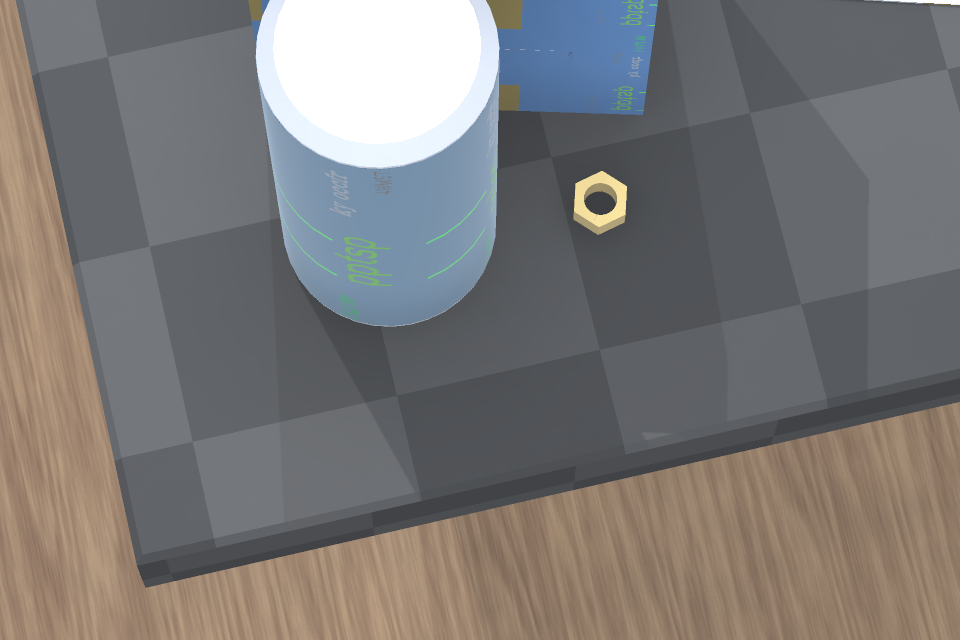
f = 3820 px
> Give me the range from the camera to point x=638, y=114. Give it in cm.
96.3 cm
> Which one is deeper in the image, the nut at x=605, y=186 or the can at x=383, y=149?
The nut
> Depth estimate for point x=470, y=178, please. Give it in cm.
86.1 cm
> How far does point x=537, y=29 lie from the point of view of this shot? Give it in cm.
90.6 cm
